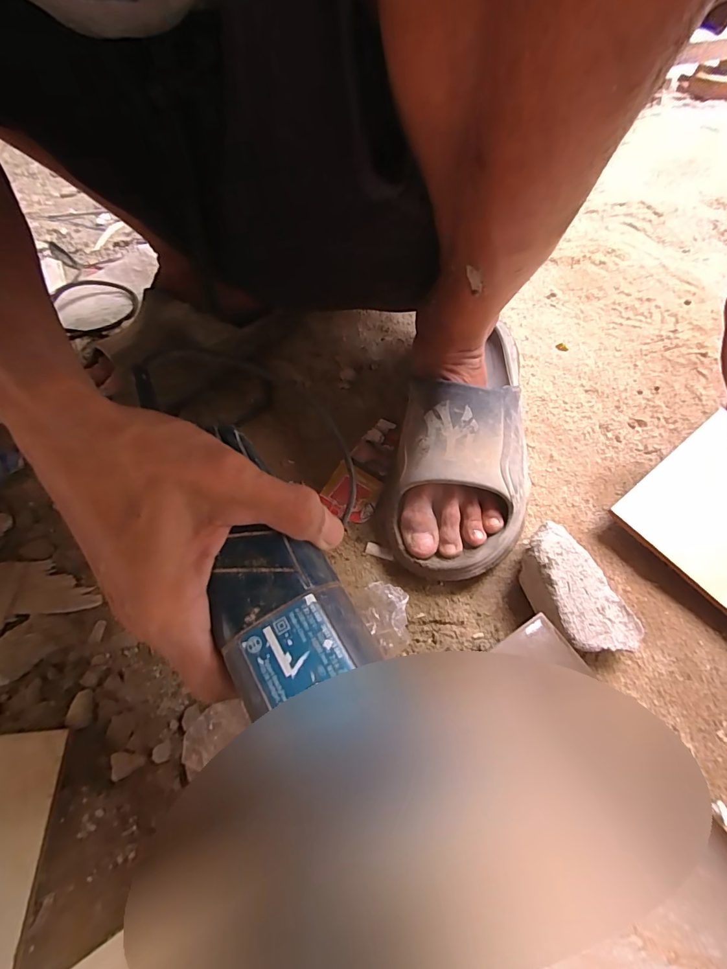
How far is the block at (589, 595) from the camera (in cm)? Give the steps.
Endpoints: (536, 531), (631, 652)
Physical size: about 12.1 cm
Size in the image = sqrt((631 - 536)^2 + (652 - 531)^2) = 154 px
Focal length: about 430 px
Distance = focal length * physical size / size in the image = 430 * 12.1 / 154 = 33.8 cm
